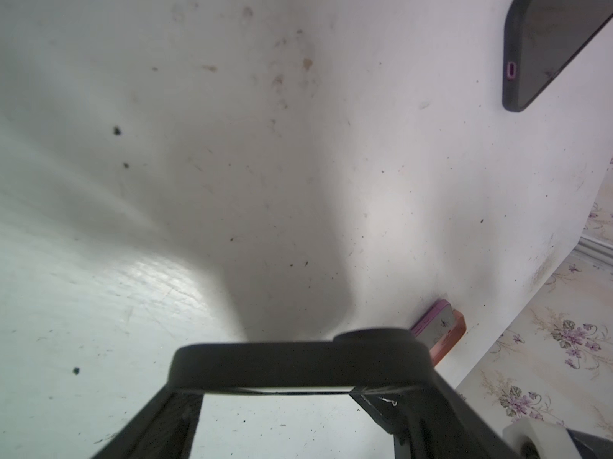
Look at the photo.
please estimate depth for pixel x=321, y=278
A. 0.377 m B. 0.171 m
B
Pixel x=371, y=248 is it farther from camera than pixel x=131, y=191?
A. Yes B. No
A
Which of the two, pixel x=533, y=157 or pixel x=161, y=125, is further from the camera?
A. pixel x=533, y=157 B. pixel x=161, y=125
A
